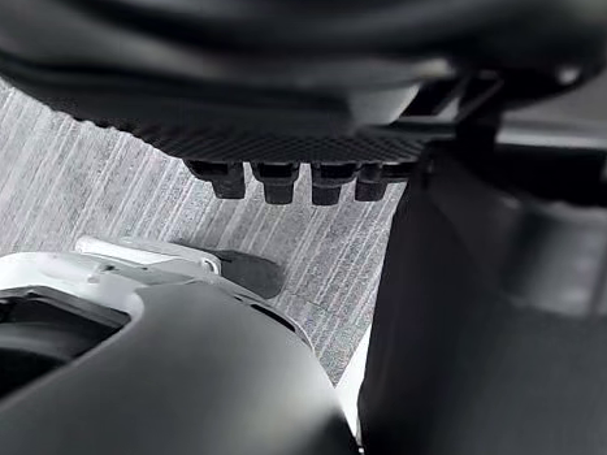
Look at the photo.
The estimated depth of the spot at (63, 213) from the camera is 22.9 inches.
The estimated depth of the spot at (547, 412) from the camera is 1.8 inches.
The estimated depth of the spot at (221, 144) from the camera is 3.0 inches.
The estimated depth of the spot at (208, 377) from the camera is 2.7 inches.
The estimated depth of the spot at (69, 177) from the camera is 22.9 inches.
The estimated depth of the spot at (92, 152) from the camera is 23.1 inches.
